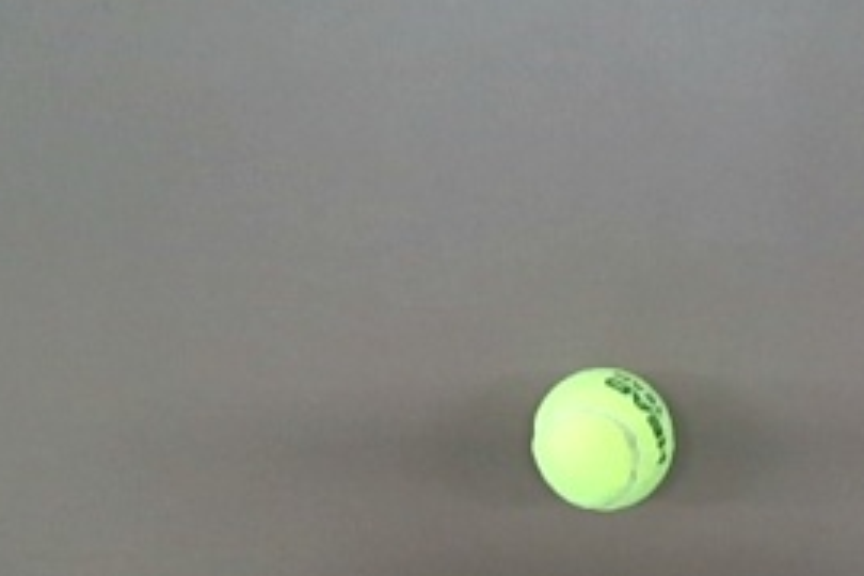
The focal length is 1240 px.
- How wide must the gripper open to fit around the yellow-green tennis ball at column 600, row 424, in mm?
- About 65 mm, judging by the image.
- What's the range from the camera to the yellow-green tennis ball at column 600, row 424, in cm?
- I'd say 56.3 cm.
